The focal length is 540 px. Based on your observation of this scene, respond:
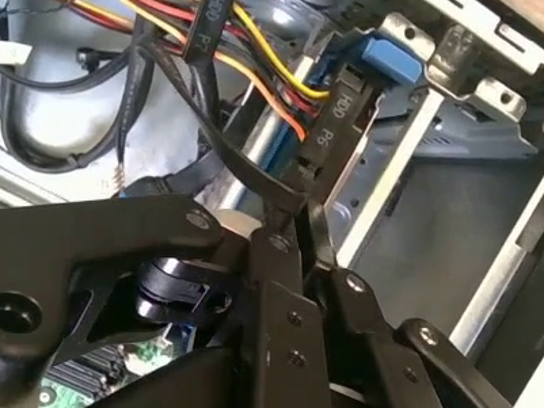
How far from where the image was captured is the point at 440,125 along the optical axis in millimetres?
210

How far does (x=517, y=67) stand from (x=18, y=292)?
0.479ft

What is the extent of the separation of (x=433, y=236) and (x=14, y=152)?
222mm

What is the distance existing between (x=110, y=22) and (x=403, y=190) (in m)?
0.18

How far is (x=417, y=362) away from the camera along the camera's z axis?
9.9cm

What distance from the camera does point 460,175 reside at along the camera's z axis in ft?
0.81

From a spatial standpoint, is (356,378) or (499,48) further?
(499,48)

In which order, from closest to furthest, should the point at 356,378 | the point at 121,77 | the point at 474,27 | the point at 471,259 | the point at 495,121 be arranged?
the point at 356,378 < the point at 474,27 < the point at 495,121 < the point at 471,259 < the point at 121,77

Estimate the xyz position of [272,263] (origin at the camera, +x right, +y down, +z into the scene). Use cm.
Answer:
(0.0, 1.3, 11.8)

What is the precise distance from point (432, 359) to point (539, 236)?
0.08 m

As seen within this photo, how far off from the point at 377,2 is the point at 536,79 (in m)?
0.05

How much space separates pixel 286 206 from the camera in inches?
5.74

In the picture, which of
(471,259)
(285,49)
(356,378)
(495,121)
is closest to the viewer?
(356,378)

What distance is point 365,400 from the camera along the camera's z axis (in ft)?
0.30

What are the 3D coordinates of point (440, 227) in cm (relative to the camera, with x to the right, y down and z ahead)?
(7.6, 1.1, 24.4)

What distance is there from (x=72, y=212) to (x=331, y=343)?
58 millimetres

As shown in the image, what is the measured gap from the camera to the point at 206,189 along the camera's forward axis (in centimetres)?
22.6

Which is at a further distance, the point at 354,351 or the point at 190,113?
the point at 190,113

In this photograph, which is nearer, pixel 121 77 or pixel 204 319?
pixel 204 319

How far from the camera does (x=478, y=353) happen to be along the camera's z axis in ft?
0.53

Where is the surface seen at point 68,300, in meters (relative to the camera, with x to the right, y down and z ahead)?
(-0.029, 0.014, 0.075)

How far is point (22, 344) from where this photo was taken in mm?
64

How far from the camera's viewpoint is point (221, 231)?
0.11 meters
